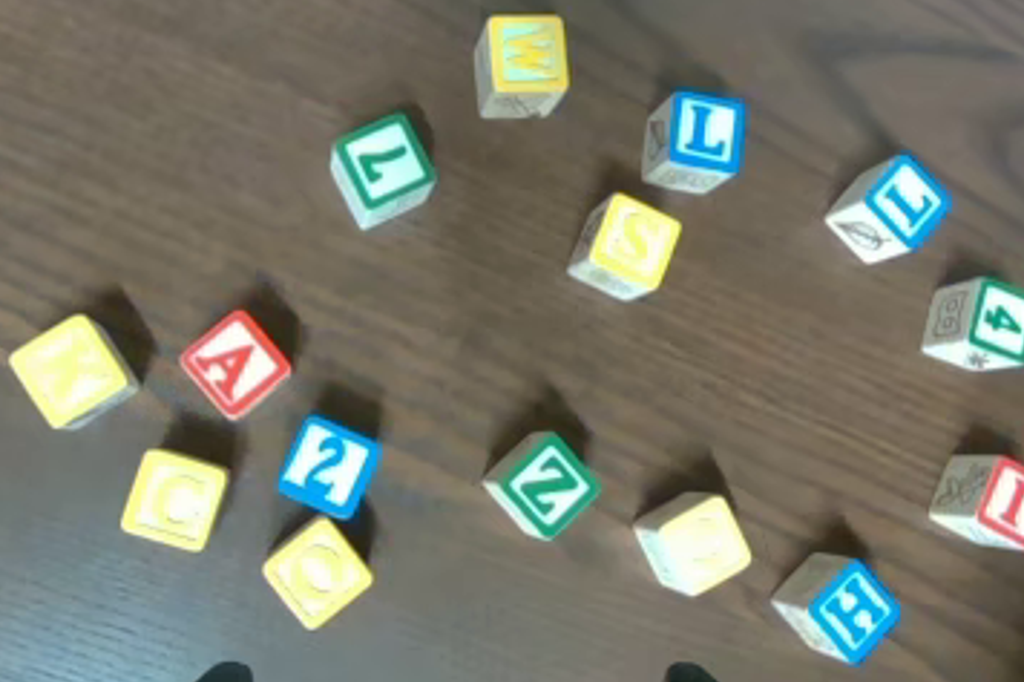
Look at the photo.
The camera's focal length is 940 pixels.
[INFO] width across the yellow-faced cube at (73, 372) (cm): 3.3
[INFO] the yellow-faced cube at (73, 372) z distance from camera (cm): 32.6
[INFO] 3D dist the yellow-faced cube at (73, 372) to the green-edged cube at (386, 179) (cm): 13.2
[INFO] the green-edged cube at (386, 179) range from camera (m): 0.349
